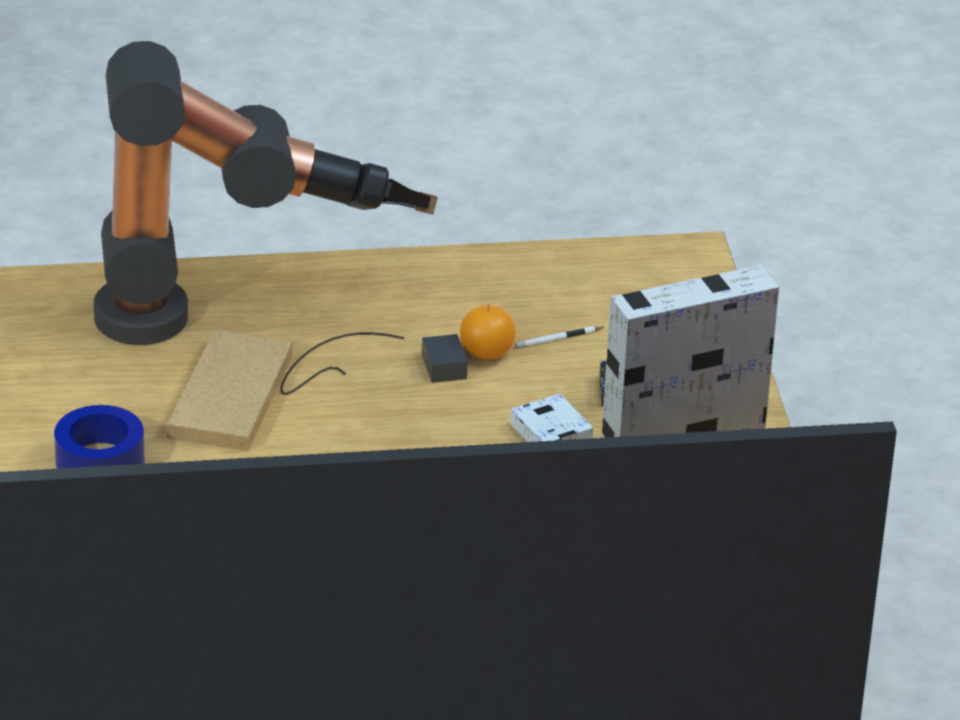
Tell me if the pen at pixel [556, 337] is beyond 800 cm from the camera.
no
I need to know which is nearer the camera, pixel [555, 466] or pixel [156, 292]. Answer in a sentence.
Pixel [555, 466] is nearer the lens.
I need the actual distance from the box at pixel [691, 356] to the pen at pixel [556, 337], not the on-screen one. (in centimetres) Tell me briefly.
~39 cm
